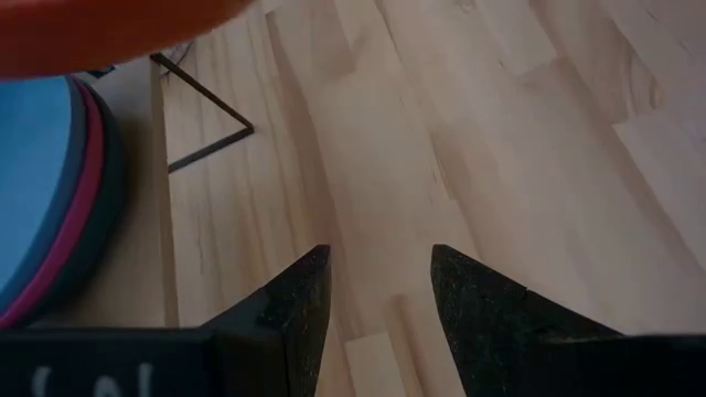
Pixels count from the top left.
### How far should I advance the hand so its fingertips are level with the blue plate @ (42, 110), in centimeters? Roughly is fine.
around 13 centimeters

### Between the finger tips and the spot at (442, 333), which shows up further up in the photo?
the finger tips

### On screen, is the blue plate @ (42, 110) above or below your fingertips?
above

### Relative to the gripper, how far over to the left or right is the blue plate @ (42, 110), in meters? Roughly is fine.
0.20 meters to the left

